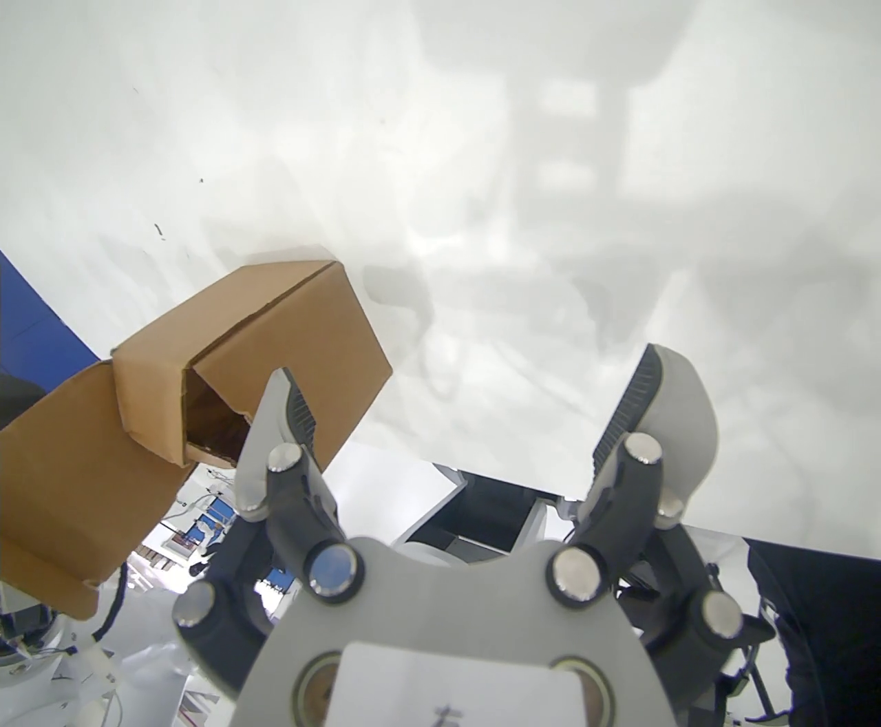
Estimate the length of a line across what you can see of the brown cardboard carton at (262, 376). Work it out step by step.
Physical size ≈ 12.6 cm
Edges: (134, 438), (369, 326)
Apparent size = √((369 - 134)² + (438 - 326)²) = 260 px
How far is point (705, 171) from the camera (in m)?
0.087
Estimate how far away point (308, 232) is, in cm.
15.2
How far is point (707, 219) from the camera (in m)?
0.094
